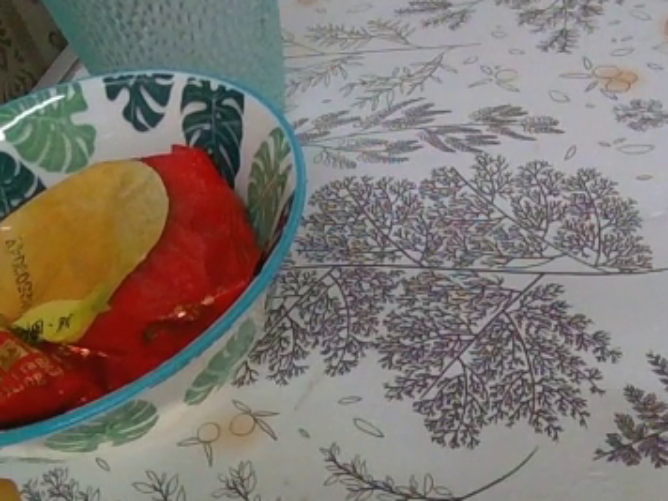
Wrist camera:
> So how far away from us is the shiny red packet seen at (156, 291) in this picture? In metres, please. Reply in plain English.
The camera sees the shiny red packet seen at (156, 291) at a depth of 0.166 m.
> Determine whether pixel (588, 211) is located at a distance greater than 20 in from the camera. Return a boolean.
false
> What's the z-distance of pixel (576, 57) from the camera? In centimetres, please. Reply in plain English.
Pixel (576, 57) sits 27.6 cm from the camera.
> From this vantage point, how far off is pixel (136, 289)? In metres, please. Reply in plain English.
Pixel (136, 289) appears at a camera distance of 0.167 m.
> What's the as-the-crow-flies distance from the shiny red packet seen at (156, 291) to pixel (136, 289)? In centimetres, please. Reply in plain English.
Going straight from the shiny red packet seen at (156, 291) to pixel (136, 289) covers 0.5 cm.
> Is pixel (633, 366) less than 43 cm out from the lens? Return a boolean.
true
